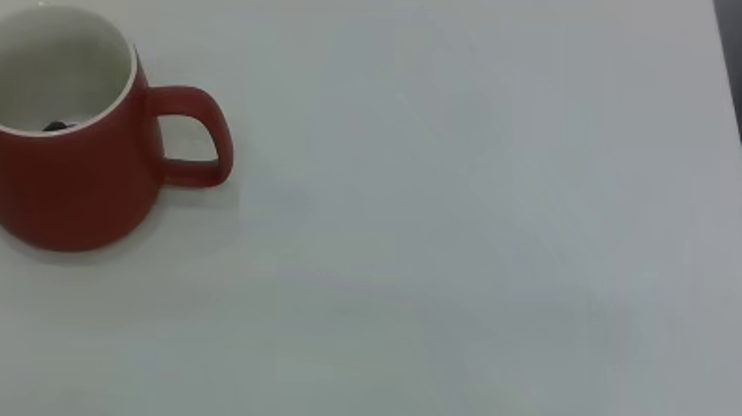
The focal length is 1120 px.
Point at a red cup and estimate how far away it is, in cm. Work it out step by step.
Position in the image: (54, 152)
Endpoints: (22, 12), (139, 224)
Size in pixels = sqrt((139 - 22)**2 + (224 - 12)**2) = 242 px
Physical size ~ 11.1 cm
Distance = focal length * physical size / size in pixels = 1120 * 11.1 / 242 = 51.4 cm
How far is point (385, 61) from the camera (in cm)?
62.1
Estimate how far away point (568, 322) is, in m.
0.541
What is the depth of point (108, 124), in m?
0.489
